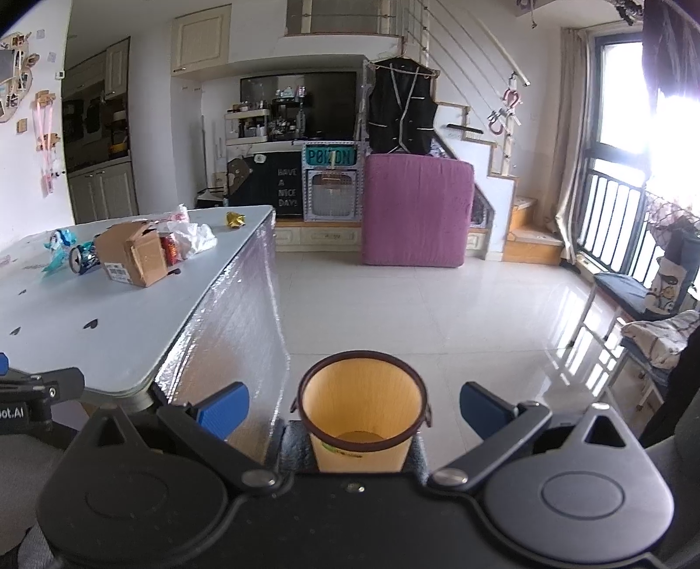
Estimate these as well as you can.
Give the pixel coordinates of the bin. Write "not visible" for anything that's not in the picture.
(x=362, y=416)
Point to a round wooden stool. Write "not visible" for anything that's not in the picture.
not visible
